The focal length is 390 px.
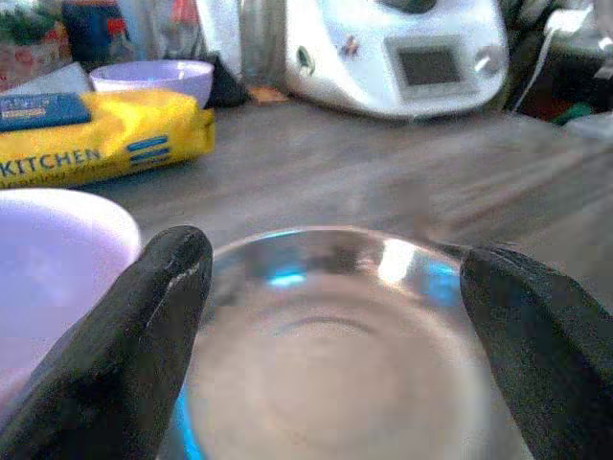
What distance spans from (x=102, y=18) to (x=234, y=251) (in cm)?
44.9

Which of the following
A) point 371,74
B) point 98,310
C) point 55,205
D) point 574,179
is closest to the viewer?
point 98,310

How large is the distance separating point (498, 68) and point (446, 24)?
0.300 feet

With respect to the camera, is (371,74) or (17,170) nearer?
(17,170)

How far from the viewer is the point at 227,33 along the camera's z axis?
552mm

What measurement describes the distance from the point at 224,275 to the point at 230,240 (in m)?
0.072

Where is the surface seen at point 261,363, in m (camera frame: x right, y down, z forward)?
(-0.021, 0.060, 0.173)

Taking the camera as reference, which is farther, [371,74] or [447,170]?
[371,74]

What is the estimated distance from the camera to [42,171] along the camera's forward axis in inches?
10.93

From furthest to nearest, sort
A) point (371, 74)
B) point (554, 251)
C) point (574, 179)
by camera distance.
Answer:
point (371, 74) > point (574, 179) > point (554, 251)

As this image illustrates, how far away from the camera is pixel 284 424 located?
152 millimetres

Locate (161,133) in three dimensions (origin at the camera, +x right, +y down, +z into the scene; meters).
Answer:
(-0.121, -0.078, 0.318)

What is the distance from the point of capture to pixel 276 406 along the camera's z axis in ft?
0.519

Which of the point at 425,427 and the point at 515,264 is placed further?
the point at 425,427

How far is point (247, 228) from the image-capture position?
0.278 m

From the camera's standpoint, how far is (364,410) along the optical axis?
16.0cm

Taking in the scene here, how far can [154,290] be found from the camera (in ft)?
0.226

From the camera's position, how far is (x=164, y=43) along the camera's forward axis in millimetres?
542

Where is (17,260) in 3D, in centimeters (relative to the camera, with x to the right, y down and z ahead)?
(-13.0, 1.4, 17.2)

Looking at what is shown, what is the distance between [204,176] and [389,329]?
22.9 cm

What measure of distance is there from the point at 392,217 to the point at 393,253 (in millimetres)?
85

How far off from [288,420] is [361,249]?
0.318 feet

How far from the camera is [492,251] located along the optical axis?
0.094m
